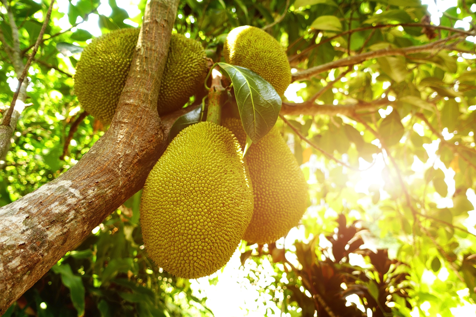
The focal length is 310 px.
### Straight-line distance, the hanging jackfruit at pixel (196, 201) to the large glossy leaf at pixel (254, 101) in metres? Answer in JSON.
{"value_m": 0.253}

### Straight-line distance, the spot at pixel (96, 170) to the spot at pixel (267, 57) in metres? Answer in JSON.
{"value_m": 0.528}

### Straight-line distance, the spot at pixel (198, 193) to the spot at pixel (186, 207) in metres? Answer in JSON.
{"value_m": 0.036}

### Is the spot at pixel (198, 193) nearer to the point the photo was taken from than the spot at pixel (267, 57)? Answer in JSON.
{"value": true}

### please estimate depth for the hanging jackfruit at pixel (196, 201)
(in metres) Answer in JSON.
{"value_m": 0.611}

